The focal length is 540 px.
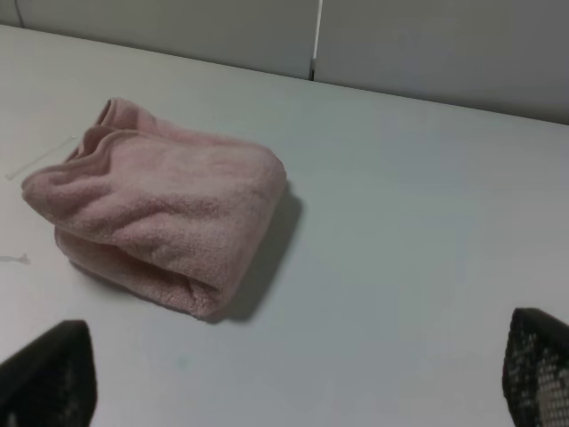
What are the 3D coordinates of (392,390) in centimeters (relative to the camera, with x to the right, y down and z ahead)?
(7.9, 12.9, 40.5)

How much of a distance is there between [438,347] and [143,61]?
0.497 meters

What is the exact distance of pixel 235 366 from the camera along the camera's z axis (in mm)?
407

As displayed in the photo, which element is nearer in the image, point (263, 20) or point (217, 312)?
point (217, 312)

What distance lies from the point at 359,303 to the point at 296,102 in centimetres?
29.3

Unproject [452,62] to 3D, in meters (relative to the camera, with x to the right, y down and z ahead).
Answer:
(0.204, -0.188, 0.668)

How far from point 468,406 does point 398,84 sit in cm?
43.3

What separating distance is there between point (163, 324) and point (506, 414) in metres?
0.266

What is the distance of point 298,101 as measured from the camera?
2.149ft

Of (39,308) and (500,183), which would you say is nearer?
(39,308)

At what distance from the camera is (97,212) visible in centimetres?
40.9

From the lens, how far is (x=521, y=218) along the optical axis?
21.49 inches

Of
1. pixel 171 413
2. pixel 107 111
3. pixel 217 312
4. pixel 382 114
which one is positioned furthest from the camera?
pixel 382 114

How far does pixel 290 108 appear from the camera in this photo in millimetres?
643

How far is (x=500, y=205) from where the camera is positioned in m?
0.557

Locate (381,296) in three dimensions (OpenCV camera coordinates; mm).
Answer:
(82, 69, 463)

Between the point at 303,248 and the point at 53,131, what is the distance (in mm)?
310

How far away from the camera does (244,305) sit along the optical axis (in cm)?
44.5

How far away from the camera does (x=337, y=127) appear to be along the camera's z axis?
2.048 feet

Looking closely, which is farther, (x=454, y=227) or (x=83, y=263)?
(x=454, y=227)

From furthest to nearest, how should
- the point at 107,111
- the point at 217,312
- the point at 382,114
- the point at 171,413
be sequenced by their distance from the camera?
the point at 382,114
the point at 107,111
the point at 217,312
the point at 171,413

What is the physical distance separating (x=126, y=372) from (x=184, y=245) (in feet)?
0.329

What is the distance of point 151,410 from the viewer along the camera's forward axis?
380mm
